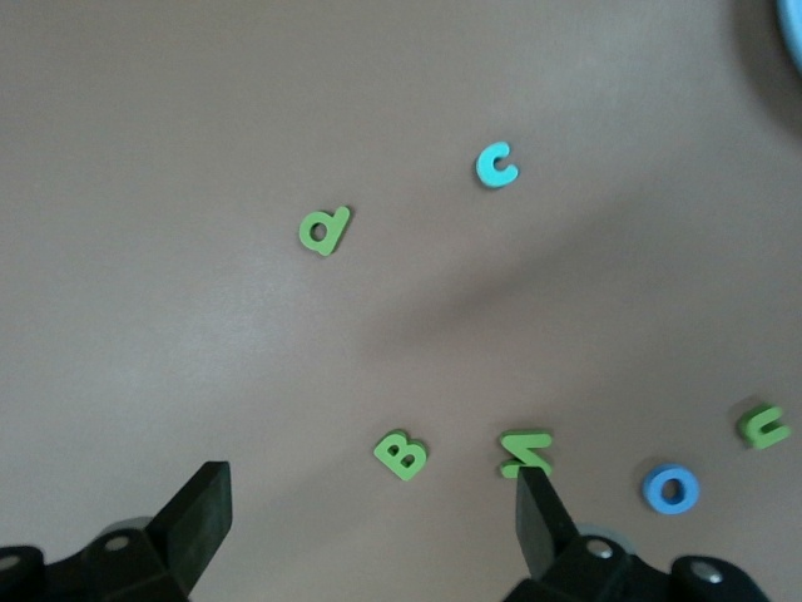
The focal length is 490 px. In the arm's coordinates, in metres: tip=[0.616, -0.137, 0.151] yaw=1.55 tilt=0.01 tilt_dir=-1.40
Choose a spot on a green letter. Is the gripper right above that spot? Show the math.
Green letter: pixel (335, 222)
Spot straight below the gripper: (391, 380)
Error right in the image ≈ -0.032 m
Error up in the image ≈ 0.101 m
Image right, in the arm's axes = (cos(yaw), sin(yaw)) = (cos(1.55), sin(1.55)) = (0.021, 1.000)
Image up, in the arm's axes = (-sin(yaw), cos(yaw)) = (-1.000, 0.021)
Move = error right * image right + error up * image up = -0.032 * (0.021, 1.000) + 0.101 * (-1.000, 0.021) = (-0.102, -0.030) m
Goal = tip + move = (0.616, -0.137) + (-0.102, -0.030) = (0.514, -0.167) m
Length of the move = sqrt((-0.102)^2 + (-0.030)^2) = 0.106 m
Lined up (within 0.02 m)? 0.106 >= 0.02, so no
